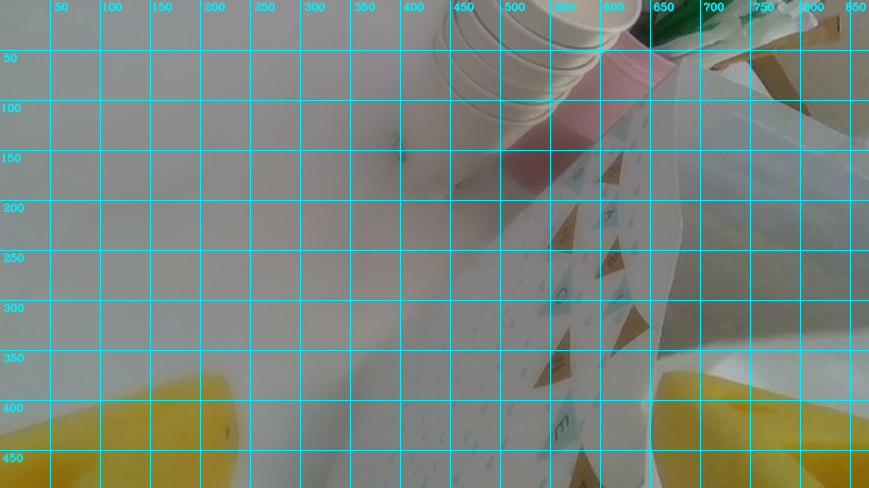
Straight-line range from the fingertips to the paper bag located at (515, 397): 0.076 metres.
